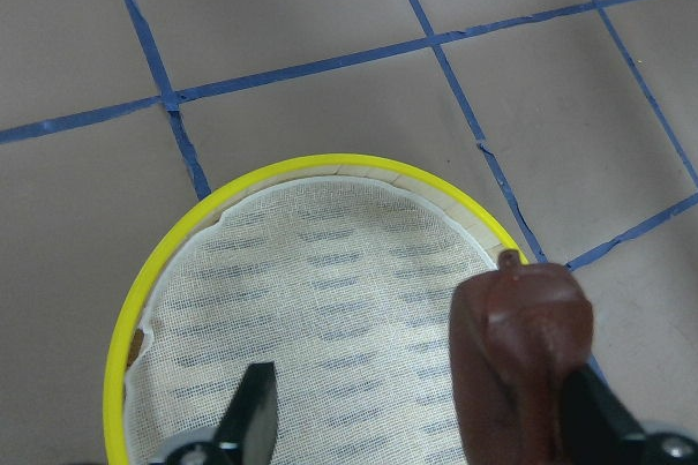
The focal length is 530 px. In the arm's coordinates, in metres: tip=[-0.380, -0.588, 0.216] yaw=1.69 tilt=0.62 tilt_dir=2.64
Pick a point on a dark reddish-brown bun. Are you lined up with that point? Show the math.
Dark reddish-brown bun: at (519, 350)
Spot straight below the gripper: (304, 392)
Gap right in the picture ~ 0.019 m
Gap up in the picture ~ 0.007 m
Picture right, in the arm's axes = (cos(yaw), sin(yaw)) = (cos(1.69), sin(1.69)) = (-0.119, 0.993)
Picture up, in the arm's axes = (-sin(yaw), cos(yaw)) = (-0.993, -0.119)
Move = gap right * picture right + gap up * picture up = 0.019 * (-0.119, 0.993) + 0.007 * (-0.993, -0.119) = (-0.009, 0.018) m
New position = tip + move = (-0.380, -0.588) + (-0.009, 0.018) = (-0.389, -0.570) m
Distance to move = sqrt((-0.009)**2 + 0.018**2) = 0.02012 m
Lined up (within 0.02 m)? 0.02012 >= 0.02, so no
